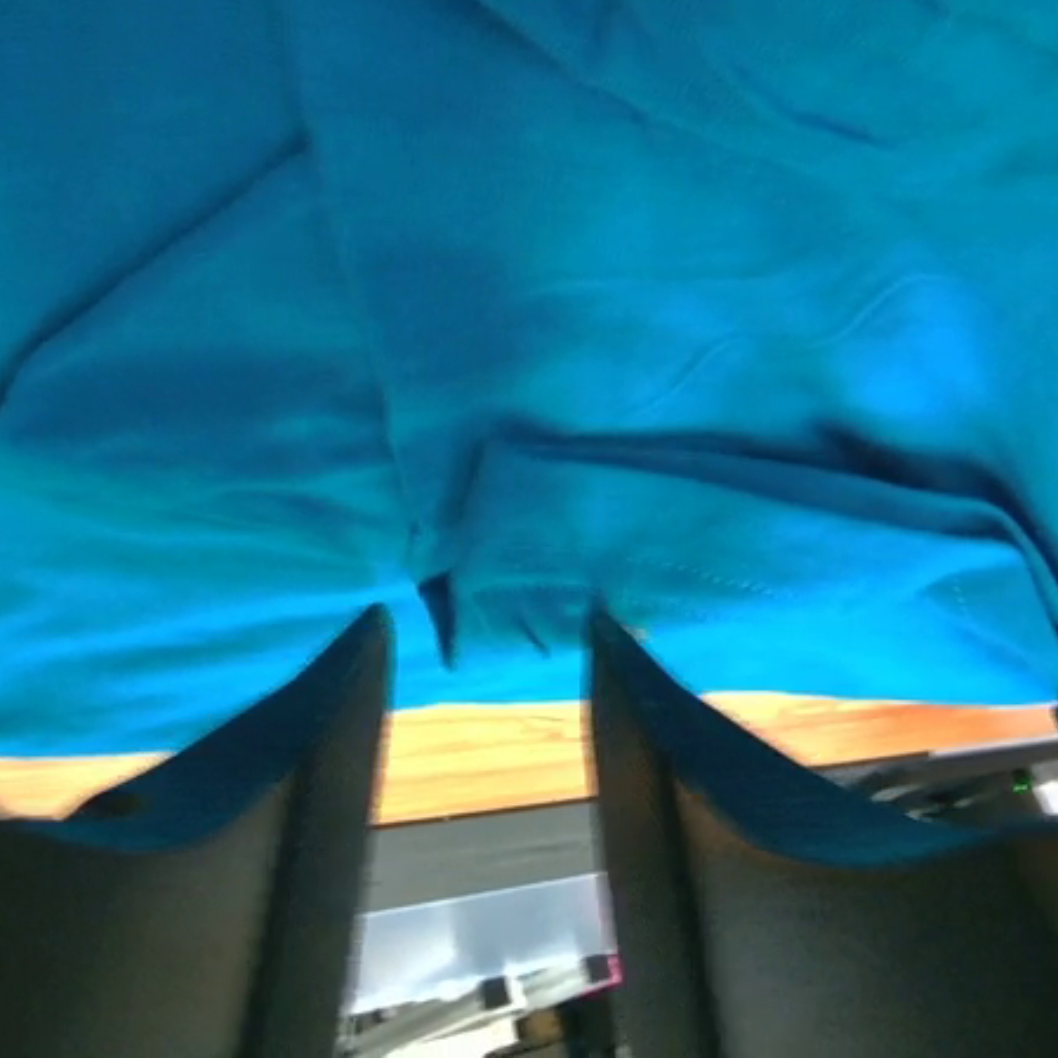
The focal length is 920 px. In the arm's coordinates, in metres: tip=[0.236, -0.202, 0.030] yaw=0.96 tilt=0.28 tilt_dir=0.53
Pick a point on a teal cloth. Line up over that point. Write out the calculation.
Teal cloth: pixel (750, 286)
Spot straight below the gripper: (484, 625)
Error right in the picture ≈ 0.036 m
Error up in the picture ≈ 0.056 m
Picture right, in the arm's axes = (cos(yaw), sin(yaw)) = (cos(0.96), sin(0.96)) = (0.574, 0.819)
Picture up, in the arm's axes = (-sin(yaw), cos(yaw)) = (-0.819, 0.574)
Move = error right × picture right + error up × picture up = 0.036 × (0.574, 0.819) + 0.056 × (-0.819, 0.574) = (-0.025, 0.062) m
Goal = tip + move = (0.236, -0.202) + (-0.025, 0.062) = (0.211, -0.140) m
Length of the move = √((-0.025)² + 0.062²) = 0.067 m
Lined up before moving (within 0.02 m)? 0.067 ≥ 0.02, so no
